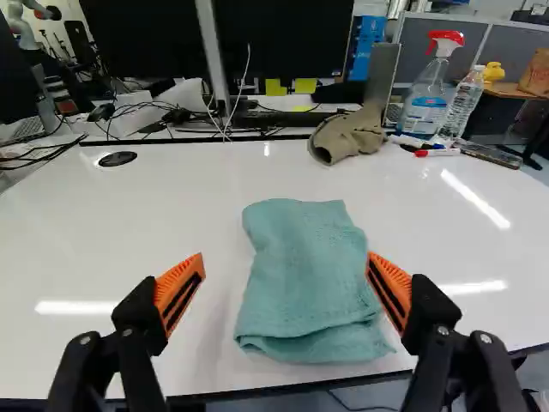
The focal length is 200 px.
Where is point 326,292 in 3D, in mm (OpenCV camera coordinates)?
(47, 84, 218)

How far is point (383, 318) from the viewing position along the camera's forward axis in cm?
22.3

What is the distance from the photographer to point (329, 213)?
335mm

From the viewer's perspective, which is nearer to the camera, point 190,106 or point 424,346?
point 424,346

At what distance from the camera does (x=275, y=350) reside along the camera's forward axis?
7.42 inches

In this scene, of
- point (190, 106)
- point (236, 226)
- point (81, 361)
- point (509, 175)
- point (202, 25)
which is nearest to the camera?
point (81, 361)

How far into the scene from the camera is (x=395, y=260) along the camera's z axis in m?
0.289

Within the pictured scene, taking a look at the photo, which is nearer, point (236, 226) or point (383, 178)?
point (236, 226)

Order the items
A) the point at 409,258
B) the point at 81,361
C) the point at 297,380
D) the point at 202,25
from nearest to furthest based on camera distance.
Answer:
the point at 81,361
the point at 297,380
the point at 409,258
the point at 202,25

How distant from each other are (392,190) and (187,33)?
1.909 ft

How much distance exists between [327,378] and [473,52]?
2.117 meters

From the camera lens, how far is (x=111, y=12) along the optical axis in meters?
0.419

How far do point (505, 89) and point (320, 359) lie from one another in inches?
90.09

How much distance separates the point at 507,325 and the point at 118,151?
837 mm

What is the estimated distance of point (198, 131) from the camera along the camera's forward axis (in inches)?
25.99

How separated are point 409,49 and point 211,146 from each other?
143.1cm

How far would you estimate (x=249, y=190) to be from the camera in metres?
0.423

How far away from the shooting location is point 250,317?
0.207 metres

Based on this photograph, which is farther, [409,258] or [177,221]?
[177,221]

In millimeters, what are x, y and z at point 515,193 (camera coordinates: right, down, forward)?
(489, -42, 415)

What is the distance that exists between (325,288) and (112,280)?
0.264 meters

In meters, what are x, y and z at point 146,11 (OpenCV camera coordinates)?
(-0.297, -0.440, 0.427)

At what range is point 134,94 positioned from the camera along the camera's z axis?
0.570 meters
